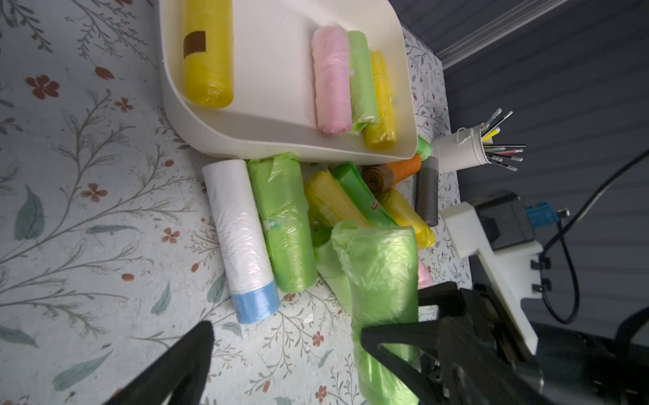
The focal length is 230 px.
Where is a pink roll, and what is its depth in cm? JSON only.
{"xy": [330, 44], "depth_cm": 31.4}
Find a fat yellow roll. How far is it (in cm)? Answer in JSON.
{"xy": [379, 132], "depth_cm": 38.4}
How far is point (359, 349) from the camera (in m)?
0.180
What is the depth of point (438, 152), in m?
0.579
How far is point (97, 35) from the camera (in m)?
0.193
